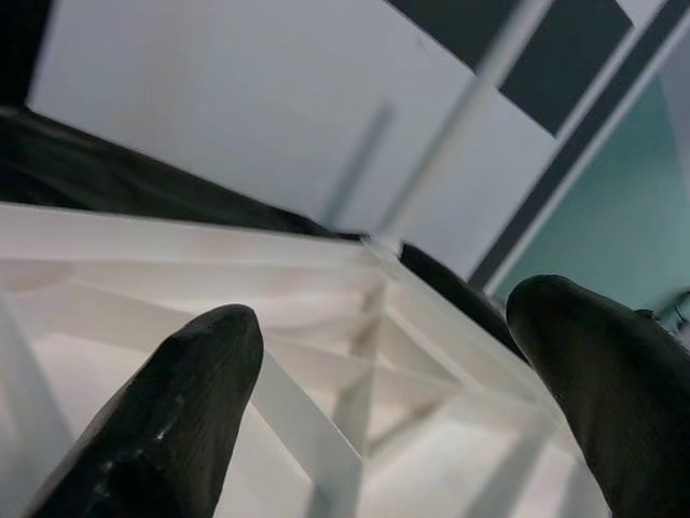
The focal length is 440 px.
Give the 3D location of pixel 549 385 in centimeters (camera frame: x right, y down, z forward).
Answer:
(4.1, 2.6, 8.9)

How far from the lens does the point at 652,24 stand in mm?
889

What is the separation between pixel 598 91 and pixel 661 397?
1065 millimetres

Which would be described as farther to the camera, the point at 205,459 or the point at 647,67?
the point at 647,67

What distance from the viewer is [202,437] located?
68 millimetres

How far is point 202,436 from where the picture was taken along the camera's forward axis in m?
0.068

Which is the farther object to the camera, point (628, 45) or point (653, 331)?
point (628, 45)

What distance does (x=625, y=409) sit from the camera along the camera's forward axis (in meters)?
0.068

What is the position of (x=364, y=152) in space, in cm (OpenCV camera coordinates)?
(2.7, -17.4, 72.4)

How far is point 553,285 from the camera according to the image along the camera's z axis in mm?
92

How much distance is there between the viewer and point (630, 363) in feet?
0.223

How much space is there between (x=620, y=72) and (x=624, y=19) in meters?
0.112

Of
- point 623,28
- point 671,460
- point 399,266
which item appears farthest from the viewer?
point 623,28

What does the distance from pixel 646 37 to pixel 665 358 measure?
1117 millimetres

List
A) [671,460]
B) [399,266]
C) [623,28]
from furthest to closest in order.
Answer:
[623,28], [399,266], [671,460]

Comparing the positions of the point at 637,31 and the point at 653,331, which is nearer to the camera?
the point at 653,331

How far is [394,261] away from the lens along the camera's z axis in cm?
44.9

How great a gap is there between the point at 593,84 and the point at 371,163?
539 millimetres

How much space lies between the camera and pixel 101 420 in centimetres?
6.0

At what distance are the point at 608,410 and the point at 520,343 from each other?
28 millimetres

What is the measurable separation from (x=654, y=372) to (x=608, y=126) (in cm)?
113.5

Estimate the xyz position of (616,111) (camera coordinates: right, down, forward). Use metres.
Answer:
(0.607, -0.332, 0.986)

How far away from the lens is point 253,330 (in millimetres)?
96
